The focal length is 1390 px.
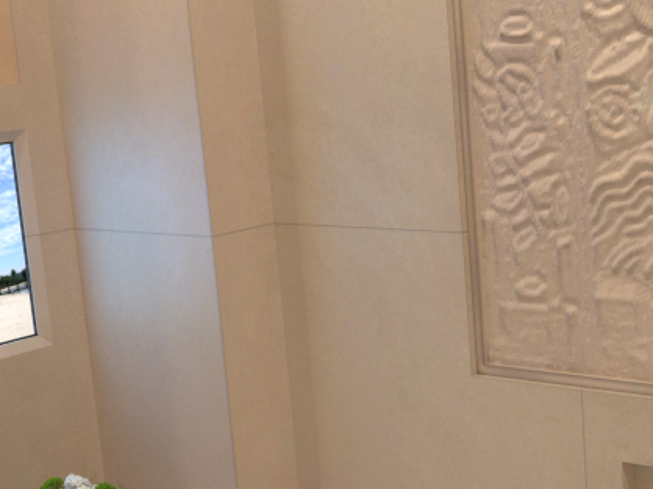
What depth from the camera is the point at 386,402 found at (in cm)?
241

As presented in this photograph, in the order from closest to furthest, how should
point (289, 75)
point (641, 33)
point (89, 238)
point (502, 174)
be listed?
point (641, 33), point (502, 174), point (289, 75), point (89, 238)

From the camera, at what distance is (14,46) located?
256cm

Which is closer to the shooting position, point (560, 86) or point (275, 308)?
point (560, 86)

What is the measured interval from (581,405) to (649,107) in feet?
1.57

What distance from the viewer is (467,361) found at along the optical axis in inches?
89.3

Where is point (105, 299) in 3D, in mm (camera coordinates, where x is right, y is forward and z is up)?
(-407, 2639, -103)

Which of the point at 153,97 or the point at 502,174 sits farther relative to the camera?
the point at 153,97

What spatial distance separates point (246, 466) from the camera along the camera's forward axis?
249 centimetres

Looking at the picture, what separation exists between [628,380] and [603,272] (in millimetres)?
170

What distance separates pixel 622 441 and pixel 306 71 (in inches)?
32.8

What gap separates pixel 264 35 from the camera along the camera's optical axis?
245 centimetres

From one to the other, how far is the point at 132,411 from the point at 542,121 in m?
1.01

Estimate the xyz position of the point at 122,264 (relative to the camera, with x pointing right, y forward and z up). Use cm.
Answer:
(-37, 259, -4)

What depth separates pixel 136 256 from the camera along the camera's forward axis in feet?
8.38

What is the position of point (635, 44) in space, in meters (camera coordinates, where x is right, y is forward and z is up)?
(0.45, 1.99, 0.29)

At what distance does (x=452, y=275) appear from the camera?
2.26m

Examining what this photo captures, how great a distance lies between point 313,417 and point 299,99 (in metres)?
0.58

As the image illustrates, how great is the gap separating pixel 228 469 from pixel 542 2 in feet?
3.28

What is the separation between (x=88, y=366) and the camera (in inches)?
106

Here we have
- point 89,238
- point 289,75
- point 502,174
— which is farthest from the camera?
point 89,238

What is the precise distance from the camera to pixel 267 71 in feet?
8.08
